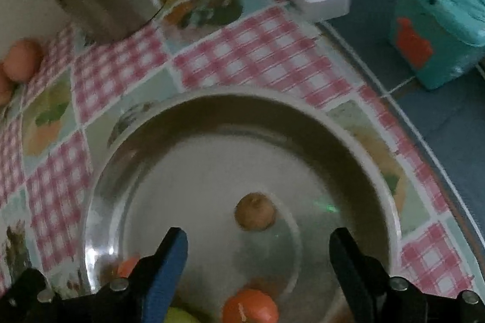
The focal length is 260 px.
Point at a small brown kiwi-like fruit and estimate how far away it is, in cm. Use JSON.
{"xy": [256, 213], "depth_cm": 16.5}
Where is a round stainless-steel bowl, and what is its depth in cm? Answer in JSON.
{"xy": [182, 166], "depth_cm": 20.6}
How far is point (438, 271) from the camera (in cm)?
15.2
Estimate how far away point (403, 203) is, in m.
0.173
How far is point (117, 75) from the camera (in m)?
0.249
